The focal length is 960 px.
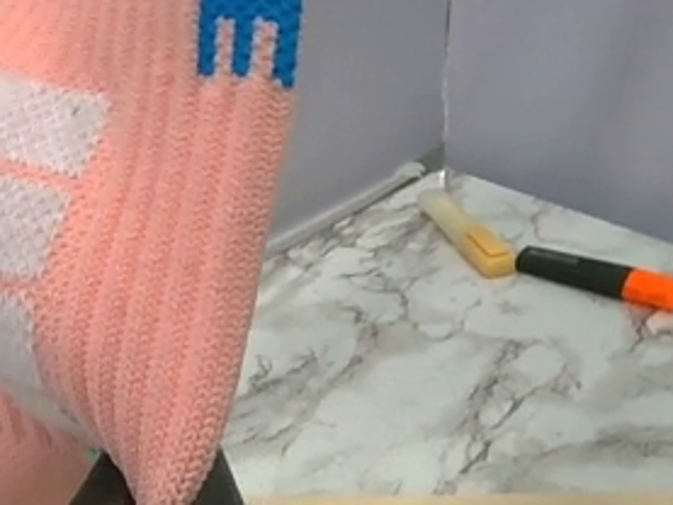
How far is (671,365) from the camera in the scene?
579 millimetres

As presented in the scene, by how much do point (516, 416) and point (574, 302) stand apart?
128 millimetres

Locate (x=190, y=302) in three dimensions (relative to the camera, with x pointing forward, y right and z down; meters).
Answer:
(0.105, -0.016, 0.006)

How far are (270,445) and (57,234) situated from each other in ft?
1.364

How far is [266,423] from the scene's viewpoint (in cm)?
52.9

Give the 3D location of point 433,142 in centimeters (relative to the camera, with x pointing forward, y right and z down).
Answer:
(85.5, 8.1, -9.4)

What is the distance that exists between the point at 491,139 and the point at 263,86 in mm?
736

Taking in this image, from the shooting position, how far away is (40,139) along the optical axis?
0.112 meters

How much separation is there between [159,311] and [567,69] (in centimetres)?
68.6

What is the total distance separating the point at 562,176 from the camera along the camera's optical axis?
782 mm

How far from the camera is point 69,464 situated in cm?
13.6

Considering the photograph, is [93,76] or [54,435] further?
[54,435]

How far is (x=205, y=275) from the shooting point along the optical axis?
0.105 meters

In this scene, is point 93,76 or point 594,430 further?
point 594,430

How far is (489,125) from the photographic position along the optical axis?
0.816 meters

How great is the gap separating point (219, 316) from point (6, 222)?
0.100 ft

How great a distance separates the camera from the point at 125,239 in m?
0.107

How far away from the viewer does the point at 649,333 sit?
606mm

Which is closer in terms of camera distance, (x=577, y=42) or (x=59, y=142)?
(x=59, y=142)

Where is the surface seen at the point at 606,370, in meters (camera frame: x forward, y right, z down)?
(0.574, 0.155, 0.069)

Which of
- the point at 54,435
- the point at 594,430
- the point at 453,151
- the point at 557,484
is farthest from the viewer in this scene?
the point at 453,151

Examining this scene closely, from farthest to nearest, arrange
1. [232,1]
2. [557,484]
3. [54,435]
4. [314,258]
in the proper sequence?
[314,258], [557,484], [54,435], [232,1]
